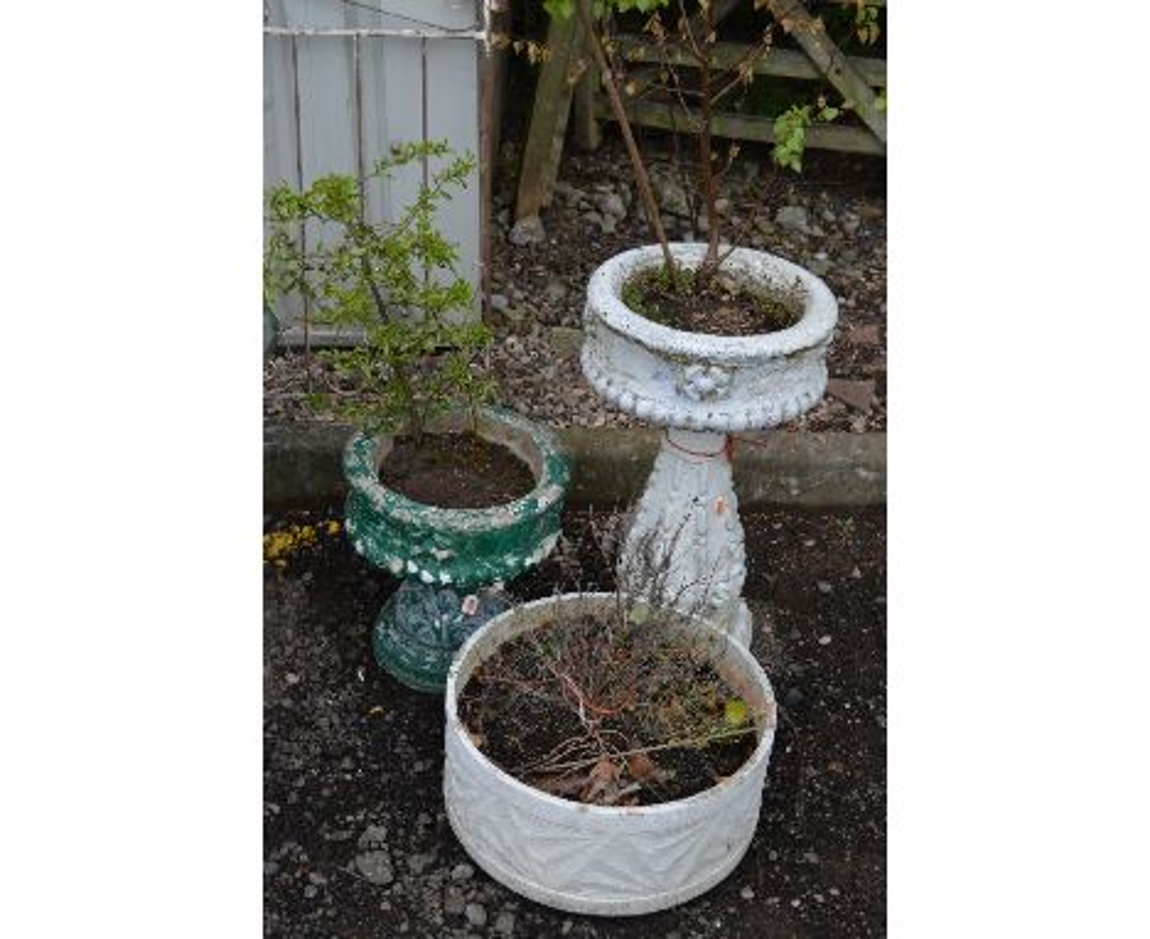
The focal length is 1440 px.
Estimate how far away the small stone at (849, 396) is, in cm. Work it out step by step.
Endpoints: (827, 392), (875, 392)
Actual size ≈ 13.4 cm
Apparent size = 875 - 827 = 48 px
Depth = focal length * actual size / apparent size = 1440 * 13.4 / 48 = 402.0 cm
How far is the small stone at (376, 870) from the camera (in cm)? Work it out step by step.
Endpoints: (356, 867), (393, 867)
Actual size ≈ 7.0 cm
Apparent size = 393 - 356 = 37 px
Depth = focal length * actual size / apparent size = 1440 * 7.0 / 37 = 272.4 cm
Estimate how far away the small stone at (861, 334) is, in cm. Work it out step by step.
Endpoints: (845, 334), (881, 334)
Actual size ≈ 10.7 cm
Apparent size = 881 - 845 = 36 px
Depth = focal length * actual size / apparent size = 1440 * 10.7 / 36 = 428.0 cm
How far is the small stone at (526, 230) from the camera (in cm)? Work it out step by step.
Endpoints: (508, 232), (545, 232)
Actual size ≈ 11.3 cm
Apparent size = 545 - 508 = 37 px
Depth = focal length * actual size / apparent size = 1440 * 11.3 / 37 = 439.8 cm
